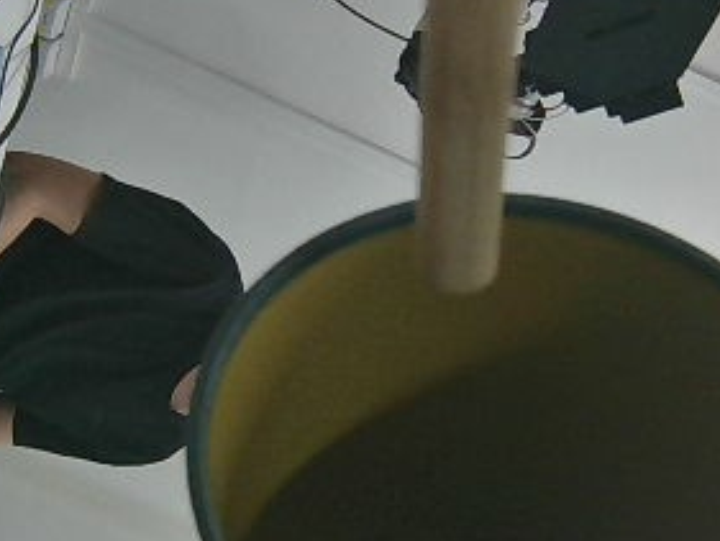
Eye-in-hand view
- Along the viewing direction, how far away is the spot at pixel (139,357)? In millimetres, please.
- 1756 mm
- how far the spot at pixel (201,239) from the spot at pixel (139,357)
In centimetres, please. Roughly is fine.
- 21 cm
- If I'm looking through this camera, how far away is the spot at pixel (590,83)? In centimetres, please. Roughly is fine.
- 98 cm
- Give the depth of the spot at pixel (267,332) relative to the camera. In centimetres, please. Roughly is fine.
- 16 cm
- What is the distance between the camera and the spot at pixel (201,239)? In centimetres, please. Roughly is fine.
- 170 cm
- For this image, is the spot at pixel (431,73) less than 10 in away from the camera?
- yes
